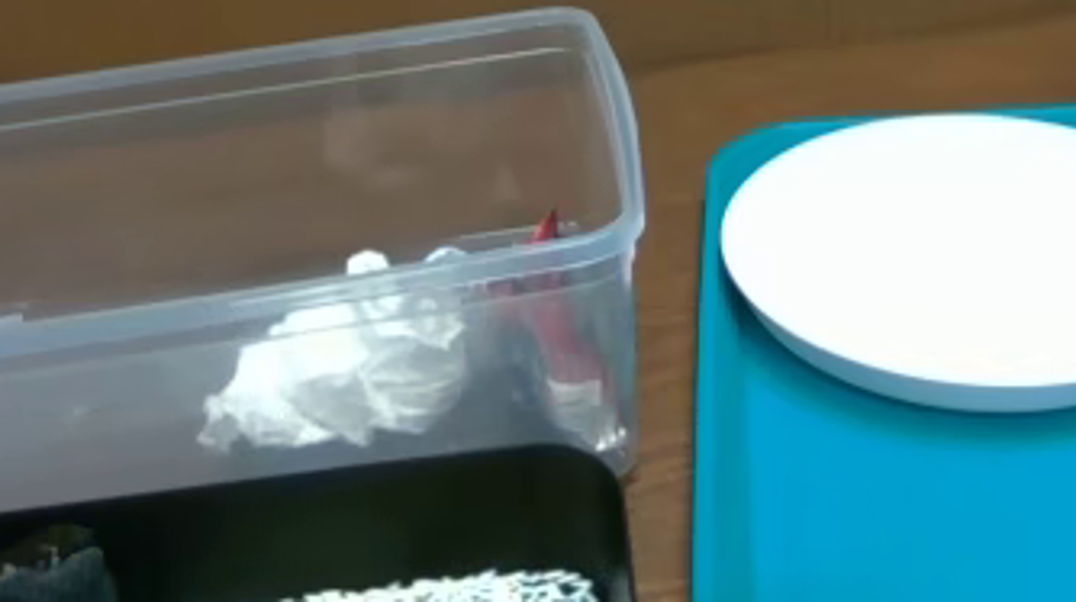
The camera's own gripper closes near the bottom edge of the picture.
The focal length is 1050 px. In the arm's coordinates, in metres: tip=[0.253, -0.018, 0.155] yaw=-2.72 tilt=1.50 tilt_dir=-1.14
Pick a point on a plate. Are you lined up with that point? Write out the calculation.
Plate: at (977, 259)
Going straight down, the gripper lands: below the image
Offset right in the image ≈ 0.126 m
Offset up in the image ≈ 0.278 m
Image right, in the arm's axes = (cos(yaw), sin(yaw)) = (cos(-2.72), sin(-2.72)) = (-0.912, -0.409)
Image up, in the arm's axes = (-sin(yaw), cos(yaw)) = (0.409, -0.912)
Move = offset right × image right + offset up × image up = 0.126 × (-0.912, -0.409) + 0.278 × (0.409, -0.912) = (-0.001, -0.305) m
Goal = tip + move = (0.253, -0.018) + (-0.001, -0.305) = (0.252, -0.323) m
Distance to move = √((-0.001)² + (-0.305)²) = 0.305 m
Lined up (within 0.02 m)? 0.305 ≥ 0.02, so no
